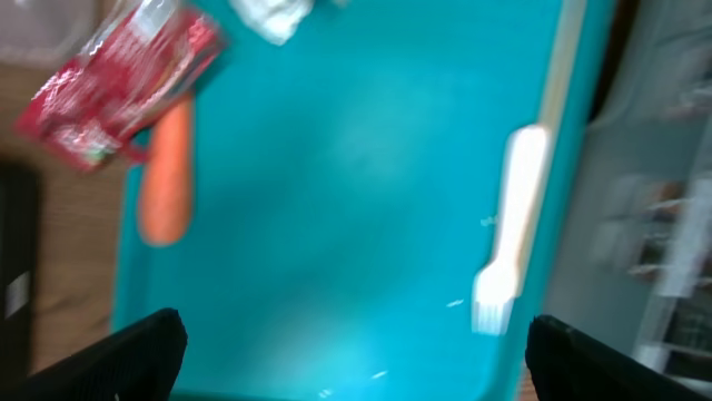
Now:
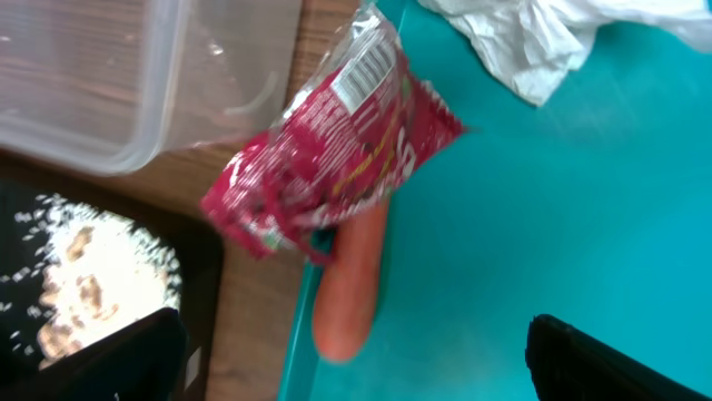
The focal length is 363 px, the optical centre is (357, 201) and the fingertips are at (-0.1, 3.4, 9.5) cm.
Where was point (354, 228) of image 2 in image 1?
[167, 127]
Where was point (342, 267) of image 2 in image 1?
[160, 160]
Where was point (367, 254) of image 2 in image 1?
[180, 147]
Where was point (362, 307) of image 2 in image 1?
[180, 191]
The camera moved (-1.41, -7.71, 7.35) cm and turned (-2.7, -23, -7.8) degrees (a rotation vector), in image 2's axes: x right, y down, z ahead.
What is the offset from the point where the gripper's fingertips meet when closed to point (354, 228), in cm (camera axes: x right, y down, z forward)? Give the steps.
In image 1: (167, 127)
Lens distortion: small
Without the rotation = (167, 127) rotated by (2.7, 23, 7.8) degrees = (337, 104)
Parallax in y = 104 - 228 = -124 px
Pixels from centre = 104 - 201 = -97 px
Depth = (focal length × move down - pixels from centre × move ahead) / parallax = (363 × (-7.71) - (-97) × 7.35) / (-124) = (-2798.73 - (-712.95)) / (-124) = -2085.78 / (-124) = 16.8 cm
Right of the camera = (x - centre x) × depth / focal length = (354 - 357) × 16.8 / 363 = -0.1 cm
Down from the camera = (y - centre y) × depth / focal length = (228 - 201) × 16.8 / 363 = 1.2 cm
Offset = (right, down, depth) - fingertips = (-0.1, 1.2, 16.8) - (-0.1, 3.4, 9.5) = (0.0, -2.2, 7.3) cm
Between the fingers? no
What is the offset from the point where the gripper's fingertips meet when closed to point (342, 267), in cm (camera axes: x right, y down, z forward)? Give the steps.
In image 1: (160, 160)
Lens distortion: small
Without the rotation = (160, 160) rotated by (2.7, 23, 7.8) degrees = (328, 134)
Parallax in y = 134 - 267 = -133 px
Pixels from centre = 134 - 201 = -67 px
Depth = (focal length × move down - pixels from centre × move ahead) / parallax = (363 × (-7.71) - (-67) × 7.35) / (-133) = (-2798.73 - (-492.45)) / (-133) = -2306.28 / (-133) = 17.3 cm
Right of the camera = (x - centre x) × depth / focal length = (342 - 357) × 17.3 / 363 = -0.7 cm
Down from the camera = (y - centre y) × depth / focal length = (267 - 201) × 17.3 / 363 = 3.1 cm
Offset = (right, down, depth) - fingertips = (-0.7, 3.1, 17.3) - (-0.1, 3.4, 9.5) = (-0.6, -0.3, 7.8) cm
Between the fingers? no
